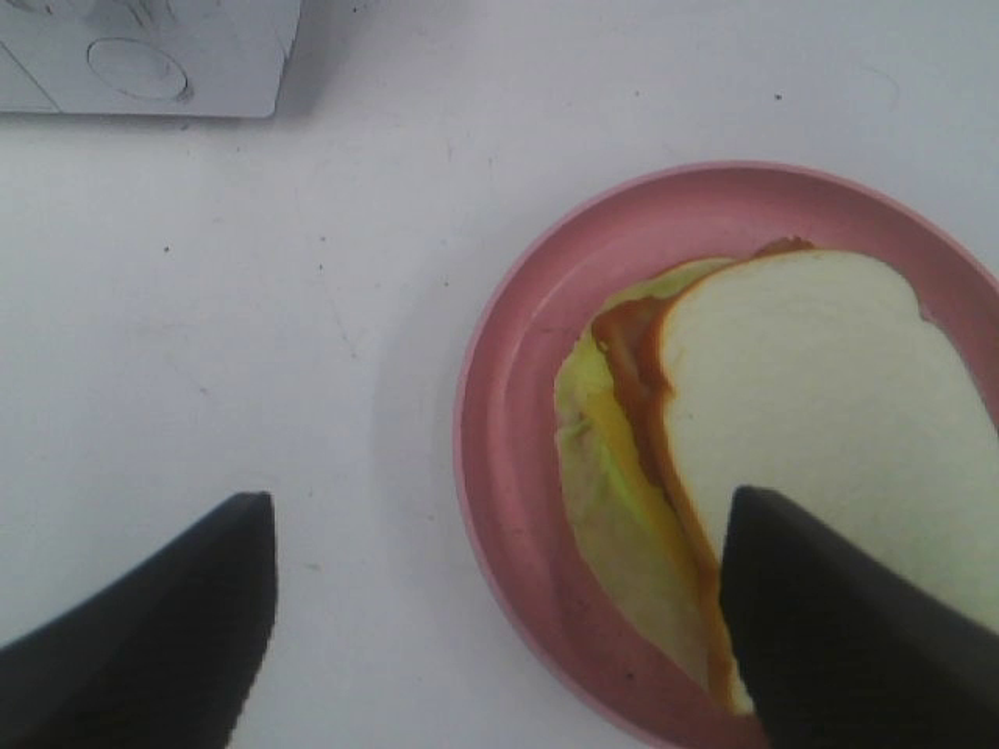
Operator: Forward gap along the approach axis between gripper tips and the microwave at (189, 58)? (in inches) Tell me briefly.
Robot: 9 inches more.
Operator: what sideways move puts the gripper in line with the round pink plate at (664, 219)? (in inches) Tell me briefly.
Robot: Just about 3 inches right.
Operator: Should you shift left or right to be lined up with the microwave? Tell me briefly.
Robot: For the microwave, it's left.
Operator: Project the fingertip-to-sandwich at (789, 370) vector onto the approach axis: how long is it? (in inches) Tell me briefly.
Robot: Around 5 inches to go.
